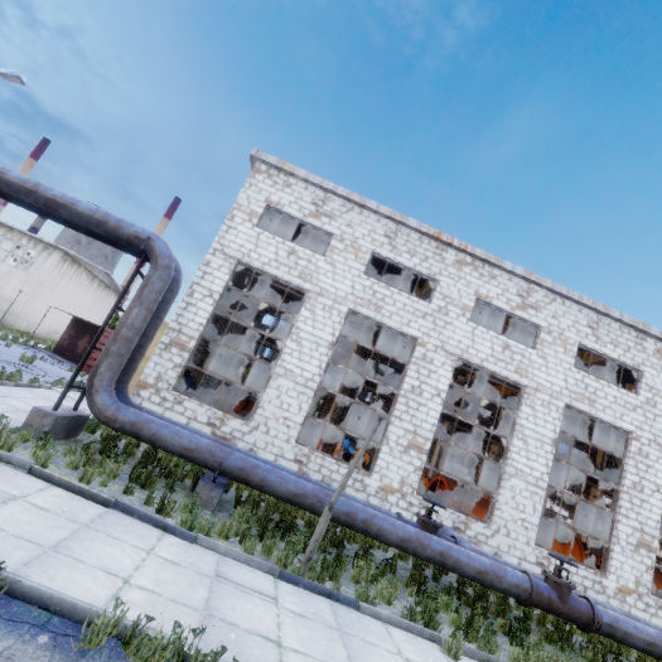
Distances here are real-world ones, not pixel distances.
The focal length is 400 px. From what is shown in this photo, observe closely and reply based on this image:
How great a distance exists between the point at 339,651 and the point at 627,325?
1699 cm

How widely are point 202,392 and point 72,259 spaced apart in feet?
70.9

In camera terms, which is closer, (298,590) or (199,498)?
(298,590)

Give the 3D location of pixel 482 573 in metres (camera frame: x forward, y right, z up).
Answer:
(9.78, 3.47, -5.52)

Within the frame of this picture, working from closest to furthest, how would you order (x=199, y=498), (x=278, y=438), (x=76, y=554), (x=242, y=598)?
1. (x=76, y=554)
2. (x=242, y=598)
3. (x=199, y=498)
4. (x=278, y=438)

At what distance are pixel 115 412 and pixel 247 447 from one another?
17.7ft

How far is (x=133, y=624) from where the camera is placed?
3.80 metres

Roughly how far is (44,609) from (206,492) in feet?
17.4

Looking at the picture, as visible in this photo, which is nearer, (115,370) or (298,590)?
(298,590)

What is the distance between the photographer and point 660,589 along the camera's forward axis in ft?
59.7

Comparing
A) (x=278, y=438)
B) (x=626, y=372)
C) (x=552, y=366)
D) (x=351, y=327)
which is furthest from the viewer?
(x=351, y=327)

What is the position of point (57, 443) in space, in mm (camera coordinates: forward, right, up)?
(9107, -6149, -2482)

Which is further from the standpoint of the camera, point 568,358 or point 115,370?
point 568,358

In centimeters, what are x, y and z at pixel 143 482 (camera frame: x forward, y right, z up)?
(852, -391, -310)

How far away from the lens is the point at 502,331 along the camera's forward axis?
2095cm

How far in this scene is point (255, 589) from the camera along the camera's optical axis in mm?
6171

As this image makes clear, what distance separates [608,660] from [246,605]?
1141cm

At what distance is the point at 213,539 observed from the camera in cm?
759

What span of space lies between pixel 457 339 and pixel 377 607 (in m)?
10.1

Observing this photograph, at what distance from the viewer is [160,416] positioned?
1033 centimetres

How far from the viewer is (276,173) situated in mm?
15591

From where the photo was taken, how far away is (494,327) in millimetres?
21452

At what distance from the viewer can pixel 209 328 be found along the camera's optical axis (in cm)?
1929
